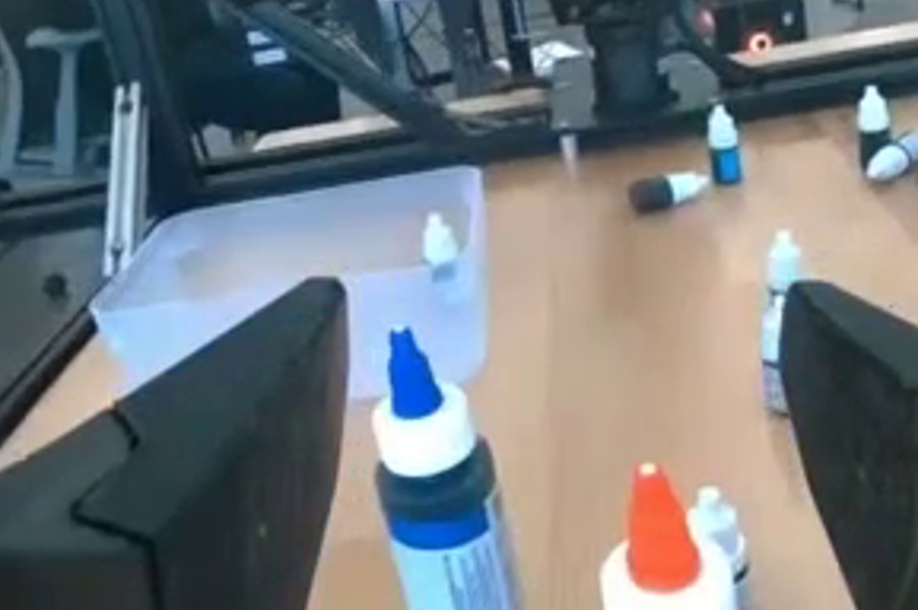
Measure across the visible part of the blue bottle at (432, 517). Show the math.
Real size ~ 3.2 cm
Edge pixels: (389, 527), (501, 502)
Size in pixels = sqrt((501 - 389)**2 + (527 - 502)**2) = 115 px
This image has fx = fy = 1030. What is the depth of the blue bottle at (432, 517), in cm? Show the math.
Distance = focal length * real size / size in pixels = 1030 * 3.2 / 115 = 28.7 cm
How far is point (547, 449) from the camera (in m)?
0.423
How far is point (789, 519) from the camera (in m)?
0.356
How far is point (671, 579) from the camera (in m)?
0.203
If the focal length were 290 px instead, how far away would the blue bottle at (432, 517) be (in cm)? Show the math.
Distance = focal length * real size / size in pixels = 290 * 3.2 / 115 = 8.1 cm
